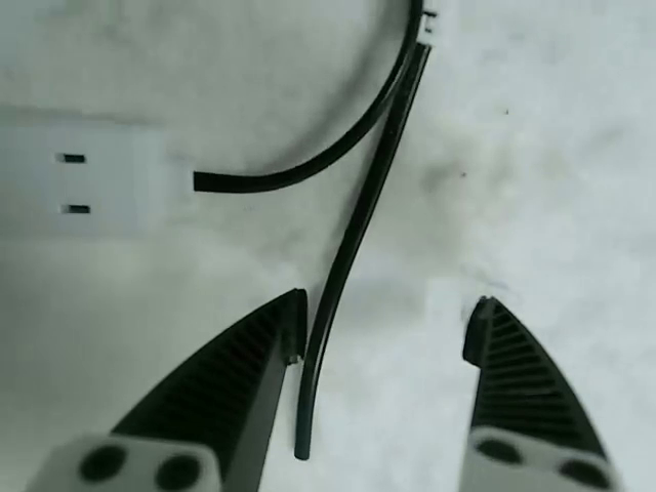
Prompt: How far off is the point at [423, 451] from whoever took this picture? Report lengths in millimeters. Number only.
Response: 154

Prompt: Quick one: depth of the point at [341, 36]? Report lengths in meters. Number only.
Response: 0.13

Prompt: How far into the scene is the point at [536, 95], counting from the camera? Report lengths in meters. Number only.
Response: 0.13

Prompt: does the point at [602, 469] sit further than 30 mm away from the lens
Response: Yes.

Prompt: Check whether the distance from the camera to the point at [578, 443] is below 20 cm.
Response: Yes.

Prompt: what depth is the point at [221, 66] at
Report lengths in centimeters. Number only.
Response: 13

